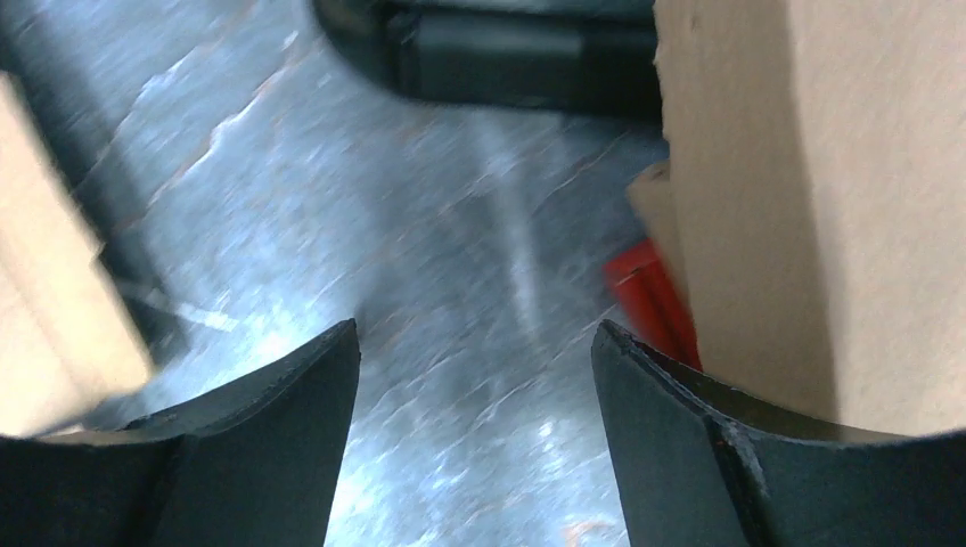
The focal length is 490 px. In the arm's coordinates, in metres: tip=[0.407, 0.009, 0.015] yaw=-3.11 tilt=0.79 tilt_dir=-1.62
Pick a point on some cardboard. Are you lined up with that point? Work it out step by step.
Cardboard: pixel (75, 359)
Spot straight below the gripper: (473, 325)
Gap right in the picture: about -0.119 m
Gap up in the picture: about -0.008 m
Picture right, in the arm's axes = (cos(yaw), sin(yaw)) = (cos(-3.11), sin(-3.11)) = (-1.000, -0.032)
Picture up, in the arm's axes = (-sin(yaw), cos(yaw)) = (0.032, -1.000)
Move = gap right * picture right + gap up * picture up = -0.119 * (-1.000, -0.032) + (-0.008) * (0.032, -1.000) = (0.119, 0.012) m
New position = tip + move = (0.407, 0.009) + (0.119, 0.012) = (0.526, 0.021) m
Distance to move = sqrt(0.119^2 + 0.012^2) = 0.120 m
Lined up (within 0.02 m)? 0.120 >= 0.02, so no
